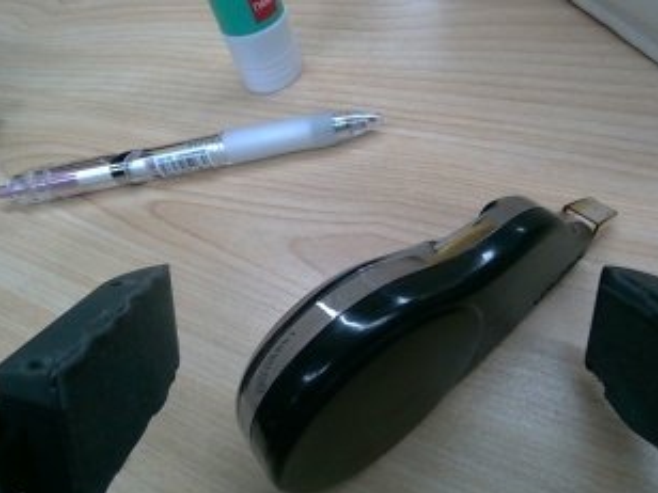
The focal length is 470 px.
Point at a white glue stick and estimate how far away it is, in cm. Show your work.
Pixel: (257, 39)
Edge pixels: (230, 50), (290, 26)
Size in the image = √((290 - 230)² + (50 - 26)²) = 65 px
Real size ≈ 2.4 cm
Distance = focal length × real size / size in the image = 470 × 2.4 / 65 = 17.4 cm
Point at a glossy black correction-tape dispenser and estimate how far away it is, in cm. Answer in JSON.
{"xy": [404, 342], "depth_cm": 7.6}
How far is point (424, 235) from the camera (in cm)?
13.2
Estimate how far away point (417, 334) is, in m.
0.08
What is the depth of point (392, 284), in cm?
7.7
